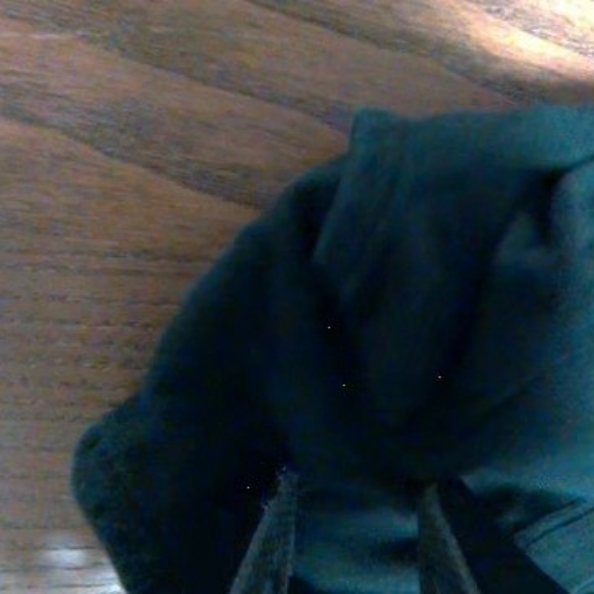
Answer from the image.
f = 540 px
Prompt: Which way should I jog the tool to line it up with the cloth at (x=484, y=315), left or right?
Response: right

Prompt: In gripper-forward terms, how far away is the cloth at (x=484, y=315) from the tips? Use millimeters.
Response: 12 millimeters

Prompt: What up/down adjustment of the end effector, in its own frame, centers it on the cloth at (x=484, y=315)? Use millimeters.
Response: up: 28 millimeters

